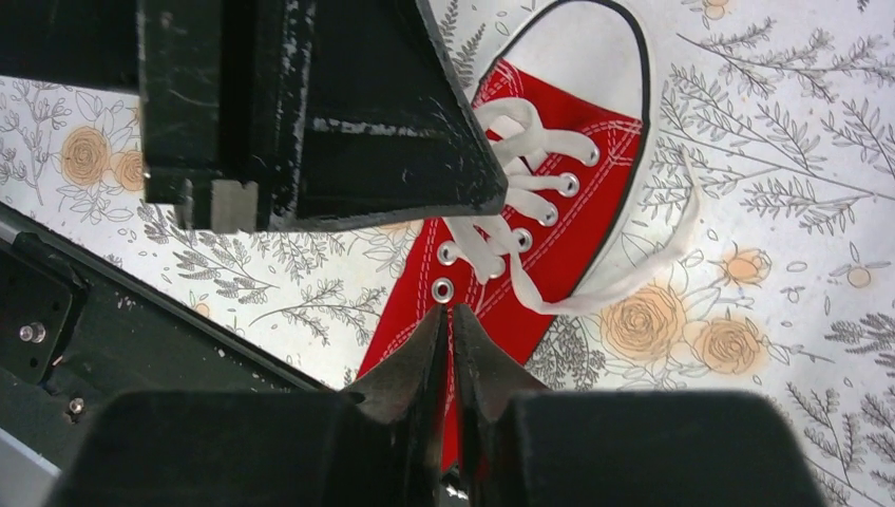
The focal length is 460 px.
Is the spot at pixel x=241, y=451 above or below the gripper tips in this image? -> Below
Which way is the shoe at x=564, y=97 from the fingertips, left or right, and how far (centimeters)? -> Right by 4.8 cm
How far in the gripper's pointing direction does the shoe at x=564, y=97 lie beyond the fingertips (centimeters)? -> 9.5 cm
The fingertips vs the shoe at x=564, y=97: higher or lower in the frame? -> Lower
